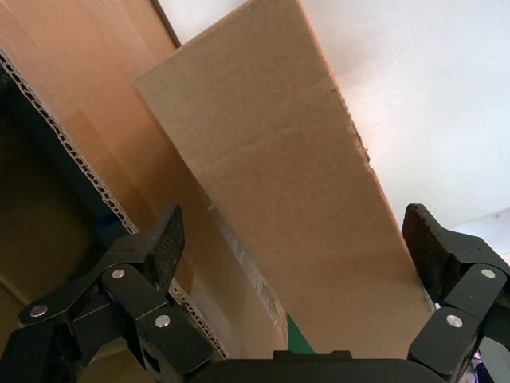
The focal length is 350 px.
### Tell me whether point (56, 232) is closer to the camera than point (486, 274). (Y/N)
N

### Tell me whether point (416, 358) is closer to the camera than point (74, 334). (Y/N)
Y

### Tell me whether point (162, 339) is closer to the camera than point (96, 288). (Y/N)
Y

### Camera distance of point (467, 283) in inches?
3.8 inches

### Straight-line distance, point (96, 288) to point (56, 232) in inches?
17.1 inches

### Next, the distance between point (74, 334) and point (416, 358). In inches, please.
3.5 inches

